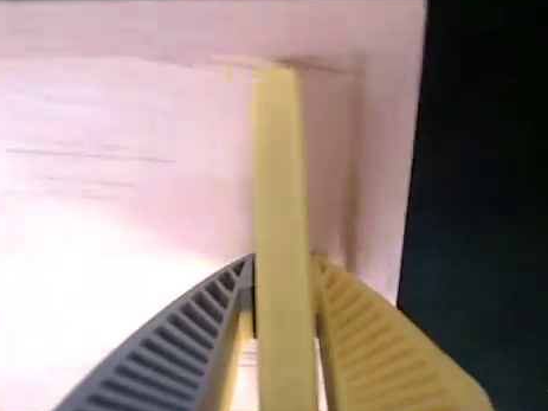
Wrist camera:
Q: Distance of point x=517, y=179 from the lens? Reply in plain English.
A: About 119 mm from the camera.
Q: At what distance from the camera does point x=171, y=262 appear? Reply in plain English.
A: It's 135 mm away.
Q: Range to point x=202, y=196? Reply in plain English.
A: Depth: 126 mm.
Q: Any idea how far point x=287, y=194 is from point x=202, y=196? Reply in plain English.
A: ~29 mm
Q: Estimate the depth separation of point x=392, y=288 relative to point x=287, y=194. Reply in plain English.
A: Roughly 29 mm farther from the camera.
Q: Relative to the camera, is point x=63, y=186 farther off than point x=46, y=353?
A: Nope
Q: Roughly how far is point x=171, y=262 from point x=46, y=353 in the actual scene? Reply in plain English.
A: Somewhere around 47 mm.
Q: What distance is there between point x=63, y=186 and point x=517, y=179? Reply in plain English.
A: Around 103 mm.
